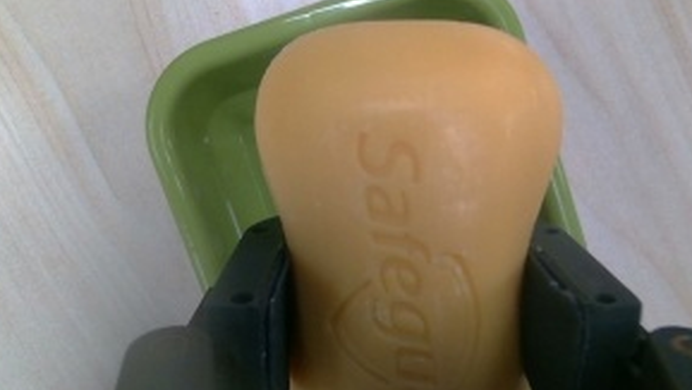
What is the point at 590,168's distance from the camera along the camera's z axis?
6.30 inches

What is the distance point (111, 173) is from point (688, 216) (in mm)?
179

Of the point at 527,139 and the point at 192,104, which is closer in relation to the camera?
the point at 527,139

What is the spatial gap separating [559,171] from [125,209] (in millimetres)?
124

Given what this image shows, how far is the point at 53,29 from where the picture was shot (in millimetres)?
158

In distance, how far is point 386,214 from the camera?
0.071 metres

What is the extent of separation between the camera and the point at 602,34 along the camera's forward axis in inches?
6.26

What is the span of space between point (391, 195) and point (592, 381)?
3.7cm

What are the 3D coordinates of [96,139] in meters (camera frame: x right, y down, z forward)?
(-0.075, -0.016, 0.159)

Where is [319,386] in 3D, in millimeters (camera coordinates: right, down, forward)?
(-4, 31, 82)

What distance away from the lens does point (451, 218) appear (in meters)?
0.070

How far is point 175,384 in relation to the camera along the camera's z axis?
2.39 inches

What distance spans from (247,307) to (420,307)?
24 mm

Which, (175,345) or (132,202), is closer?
(175,345)

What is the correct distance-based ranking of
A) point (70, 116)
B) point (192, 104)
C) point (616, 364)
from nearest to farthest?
point (616, 364)
point (192, 104)
point (70, 116)

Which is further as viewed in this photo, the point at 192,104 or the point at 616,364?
the point at 192,104

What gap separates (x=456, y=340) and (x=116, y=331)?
124 mm

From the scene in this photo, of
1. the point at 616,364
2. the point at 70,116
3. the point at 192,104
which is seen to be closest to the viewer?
the point at 616,364

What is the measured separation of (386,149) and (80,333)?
136 millimetres

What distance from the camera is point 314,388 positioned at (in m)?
0.083

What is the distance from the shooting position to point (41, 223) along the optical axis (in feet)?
0.523

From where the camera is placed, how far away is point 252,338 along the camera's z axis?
0.070 m

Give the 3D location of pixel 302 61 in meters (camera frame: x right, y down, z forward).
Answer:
(-0.006, -0.019, 0.076)
